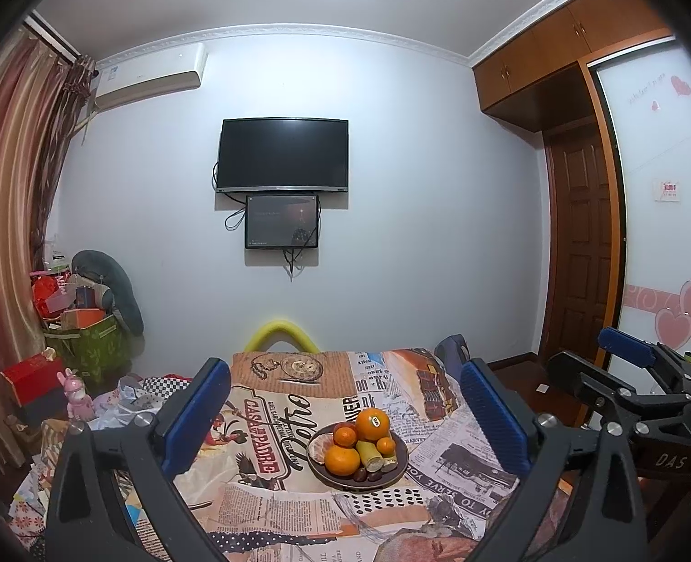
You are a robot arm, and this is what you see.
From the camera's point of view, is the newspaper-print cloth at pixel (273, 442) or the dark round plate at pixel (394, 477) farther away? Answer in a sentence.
The newspaper-print cloth is more distant.
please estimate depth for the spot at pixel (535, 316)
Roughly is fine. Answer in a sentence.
It's about 198 centimeters away.
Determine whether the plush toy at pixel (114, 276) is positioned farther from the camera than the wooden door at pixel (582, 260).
No.
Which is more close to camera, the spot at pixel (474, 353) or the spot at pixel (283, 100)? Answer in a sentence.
The spot at pixel (283, 100) is closer.
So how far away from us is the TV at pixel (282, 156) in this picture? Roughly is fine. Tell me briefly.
Roughly 136 centimeters from the viewpoint.
